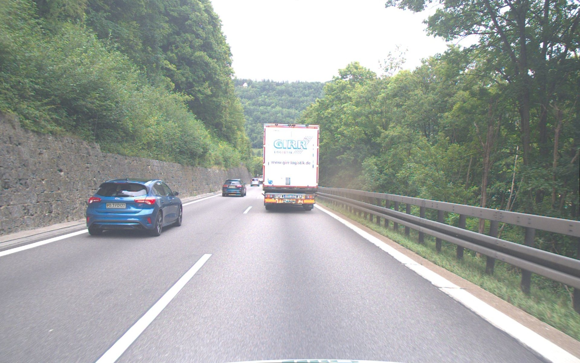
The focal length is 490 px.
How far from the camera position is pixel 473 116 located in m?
22.1

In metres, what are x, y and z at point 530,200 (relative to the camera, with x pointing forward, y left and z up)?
(15.23, -7.36, -0.64)

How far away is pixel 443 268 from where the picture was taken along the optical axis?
29.5ft

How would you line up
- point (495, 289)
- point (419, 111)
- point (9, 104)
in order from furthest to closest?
point (419, 111)
point (9, 104)
point (495, 289)

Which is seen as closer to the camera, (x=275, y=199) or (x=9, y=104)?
(x=9, y=104)

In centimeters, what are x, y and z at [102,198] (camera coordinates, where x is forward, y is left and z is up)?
(1095, 431, -43)

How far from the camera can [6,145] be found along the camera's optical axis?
12.4m

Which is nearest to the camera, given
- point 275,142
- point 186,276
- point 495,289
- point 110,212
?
point 495,289

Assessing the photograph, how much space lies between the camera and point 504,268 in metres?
8.94

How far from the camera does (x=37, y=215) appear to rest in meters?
13.2

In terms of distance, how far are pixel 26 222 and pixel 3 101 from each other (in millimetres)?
3031

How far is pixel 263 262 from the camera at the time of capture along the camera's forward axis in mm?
9254

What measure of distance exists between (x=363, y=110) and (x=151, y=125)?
37.0 meters

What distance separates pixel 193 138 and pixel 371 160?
20.8 meters

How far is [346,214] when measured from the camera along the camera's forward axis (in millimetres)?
22506

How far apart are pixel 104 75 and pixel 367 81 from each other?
1858 inches

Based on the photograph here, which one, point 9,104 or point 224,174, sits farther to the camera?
point 224,174

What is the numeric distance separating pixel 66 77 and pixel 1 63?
3.99m

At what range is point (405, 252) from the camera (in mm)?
10997

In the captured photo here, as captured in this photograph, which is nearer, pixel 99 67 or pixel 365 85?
pixel 99 67

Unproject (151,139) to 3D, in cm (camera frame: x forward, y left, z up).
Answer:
(2734, 805, 209)

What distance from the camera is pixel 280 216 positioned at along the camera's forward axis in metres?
21.3

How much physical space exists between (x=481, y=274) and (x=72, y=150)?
44.5 ft
